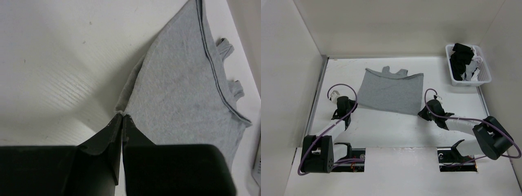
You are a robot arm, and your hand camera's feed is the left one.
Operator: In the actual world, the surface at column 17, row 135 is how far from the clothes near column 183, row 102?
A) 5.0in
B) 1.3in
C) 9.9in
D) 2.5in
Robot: C) 9.9in
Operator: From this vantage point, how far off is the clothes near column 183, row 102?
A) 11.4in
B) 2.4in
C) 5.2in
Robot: A) 11.4in
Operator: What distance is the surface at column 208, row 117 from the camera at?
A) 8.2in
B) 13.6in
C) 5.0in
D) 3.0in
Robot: B) 13.6in
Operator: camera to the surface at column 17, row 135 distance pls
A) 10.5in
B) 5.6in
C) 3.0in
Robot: B) 5.6in
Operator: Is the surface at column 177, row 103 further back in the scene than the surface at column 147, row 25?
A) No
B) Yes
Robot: B) Yes
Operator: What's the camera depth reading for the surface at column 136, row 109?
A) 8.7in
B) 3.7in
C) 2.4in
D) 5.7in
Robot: A) 8.7in
